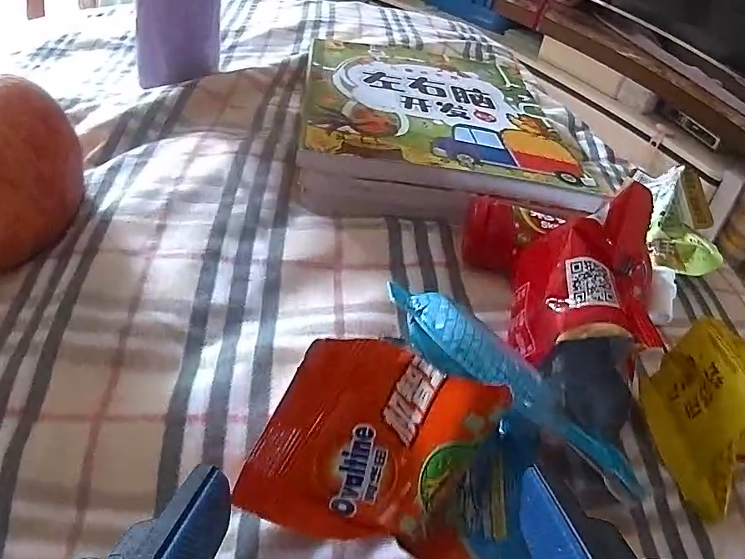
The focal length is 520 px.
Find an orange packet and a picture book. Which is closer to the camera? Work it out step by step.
Orange packet: at (373, 435), depth ≈ 13.1 cm
Picture book: at (442, 118), depth ≈ 26.9 cm
Comparison: 13.1 < 26.9
Closer: orange packet
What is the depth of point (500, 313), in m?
0.21
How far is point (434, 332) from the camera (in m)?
0.12
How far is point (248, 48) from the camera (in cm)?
35.5
